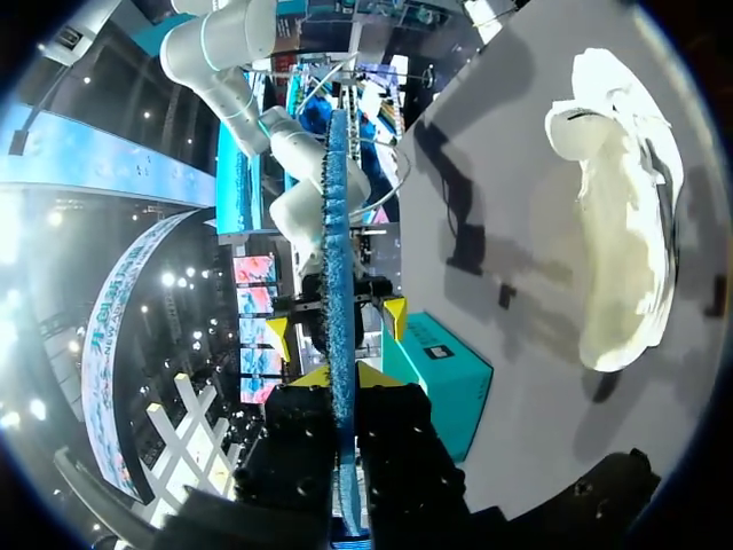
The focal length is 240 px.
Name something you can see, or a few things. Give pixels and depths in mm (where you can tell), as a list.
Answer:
- insole [338, 264]: 72 mm
- white shoe [619, 229]

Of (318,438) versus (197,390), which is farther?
(197,390)

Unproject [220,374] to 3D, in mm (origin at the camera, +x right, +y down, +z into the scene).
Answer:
(-3942, 2835, 5669)

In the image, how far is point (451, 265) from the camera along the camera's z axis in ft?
1.80

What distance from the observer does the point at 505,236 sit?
1.140 ft

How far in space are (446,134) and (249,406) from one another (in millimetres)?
8239

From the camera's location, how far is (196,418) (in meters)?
3.93

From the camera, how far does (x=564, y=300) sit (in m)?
0.23

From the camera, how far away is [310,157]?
0.40 m

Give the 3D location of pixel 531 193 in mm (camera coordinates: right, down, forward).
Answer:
(249, -117, 269)

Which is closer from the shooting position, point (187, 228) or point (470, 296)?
point (470, 296)

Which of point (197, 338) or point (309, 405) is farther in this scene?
point (197, 338)

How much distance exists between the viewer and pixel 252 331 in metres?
6.35

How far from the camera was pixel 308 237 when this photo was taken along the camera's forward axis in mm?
394

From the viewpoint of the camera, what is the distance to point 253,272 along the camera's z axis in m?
6.24

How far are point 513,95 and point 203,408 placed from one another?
22.027 ft

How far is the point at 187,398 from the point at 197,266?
320.3cm

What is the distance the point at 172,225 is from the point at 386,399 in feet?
18.44
